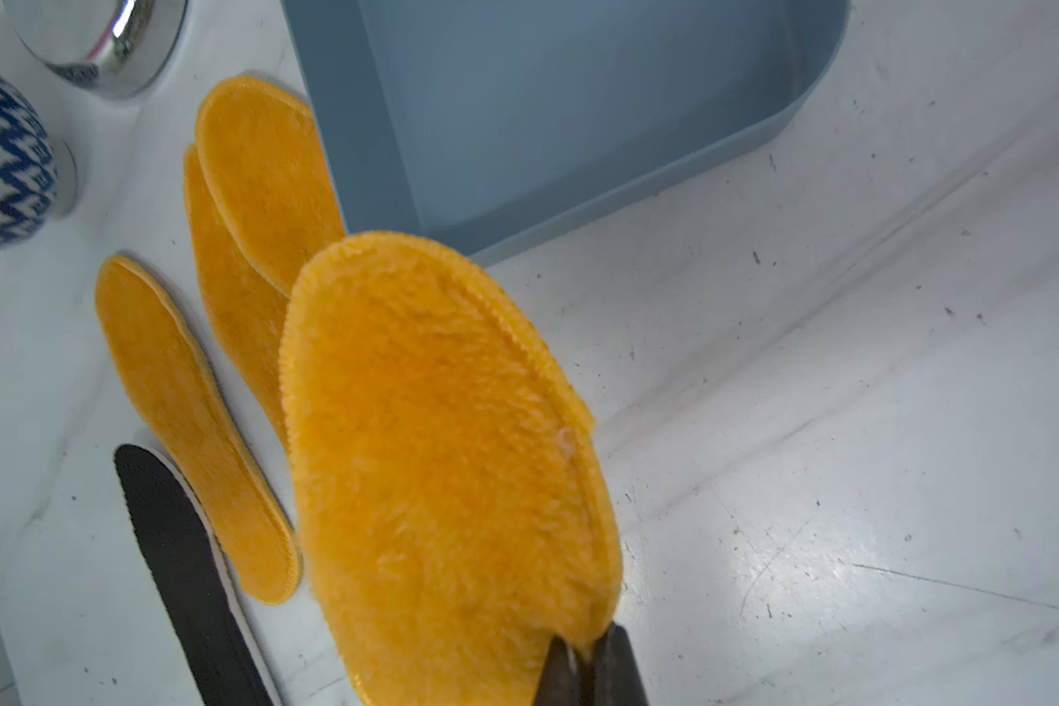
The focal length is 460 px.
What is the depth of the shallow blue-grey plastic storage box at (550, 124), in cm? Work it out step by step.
Actual size: about 18.9 cm
Endpoints: (318, 124), (785, 124)
Size in pixels = 785 - 318 = 467 px
Depth = focal length * actual size / size in pixels = 460 * 18.9 / 467 = 18.6 cm
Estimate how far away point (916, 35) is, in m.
0.151
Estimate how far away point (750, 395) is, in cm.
18.2
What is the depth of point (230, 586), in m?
0.303
